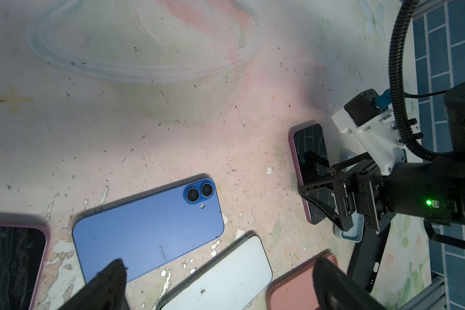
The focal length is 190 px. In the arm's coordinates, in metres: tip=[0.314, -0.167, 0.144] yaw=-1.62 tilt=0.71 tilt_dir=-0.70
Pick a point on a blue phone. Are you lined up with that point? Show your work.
Blue phone: at (147, 229)
Where the gripper would land, going straight down: (161, 215)
Error right in the image ≈ -0.014 m
Error up in the image ≈ -0.012 m
Image right, in the arm's axes = (cos(yaw), sin(yaw)) = (cos(-1.62), sin(-1.62)) = (-0.049, -0.999)
Image up, in the arm's axes = (-sin(yaw), cos(yaw)) = (0.999, -0.049)
Move = error right × image right + error up × image up = -0.014 × (-0.049, -0.999) + (-0.012) × (0.999, -0.049) = (-0.011, 0.015) m
New position = tip + move = (0.314, -0.167) + (-0.011, 0.015) = (0.303, -0.152) m
Length of the move = √((-0.011)² + 0.015²) = 0.019 m
Lined up (within 0.02 m)? 0.019 < 0.02, so yes
